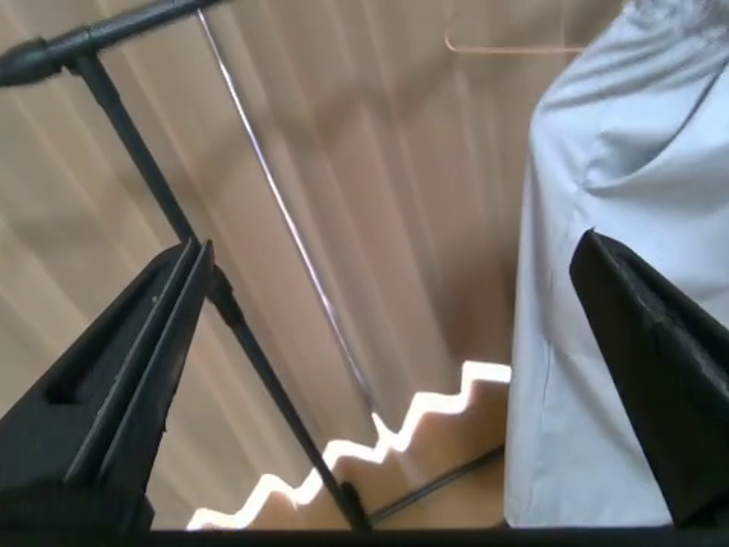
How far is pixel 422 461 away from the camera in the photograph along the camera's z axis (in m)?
1.213

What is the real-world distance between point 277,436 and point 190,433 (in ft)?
0.646

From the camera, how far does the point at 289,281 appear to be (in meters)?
0.947

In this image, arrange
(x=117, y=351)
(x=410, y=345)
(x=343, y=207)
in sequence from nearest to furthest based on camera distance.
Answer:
(x=117, y=351) → (x=343, y=207) → (x=410, y=345)

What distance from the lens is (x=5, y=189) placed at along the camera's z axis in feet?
2.165

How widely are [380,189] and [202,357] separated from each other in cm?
46.8

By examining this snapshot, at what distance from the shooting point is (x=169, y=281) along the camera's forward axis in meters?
0.125

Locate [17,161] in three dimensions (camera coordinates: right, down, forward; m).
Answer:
(-0.470, -0.151, 0.653)

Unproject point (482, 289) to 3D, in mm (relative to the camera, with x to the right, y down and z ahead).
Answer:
(273, 37, 1163)

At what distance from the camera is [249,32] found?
2.292ft

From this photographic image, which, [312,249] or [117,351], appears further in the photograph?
[312,249]

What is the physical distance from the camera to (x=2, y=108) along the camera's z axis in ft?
2.021

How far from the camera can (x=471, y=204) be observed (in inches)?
40.30

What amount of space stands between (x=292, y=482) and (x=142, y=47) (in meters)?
1.039

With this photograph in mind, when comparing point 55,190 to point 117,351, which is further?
point 55,190

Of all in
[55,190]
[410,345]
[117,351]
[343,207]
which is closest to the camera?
[117,351]

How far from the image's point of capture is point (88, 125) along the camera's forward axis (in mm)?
654

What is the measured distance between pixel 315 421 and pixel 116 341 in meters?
1.149

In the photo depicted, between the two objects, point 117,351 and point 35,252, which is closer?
point 117,351

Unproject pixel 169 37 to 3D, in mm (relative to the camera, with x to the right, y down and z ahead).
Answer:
(-266, -322, 664)

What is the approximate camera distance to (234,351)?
95.6cm

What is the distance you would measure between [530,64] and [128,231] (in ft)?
2.493

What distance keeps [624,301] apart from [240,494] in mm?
1269
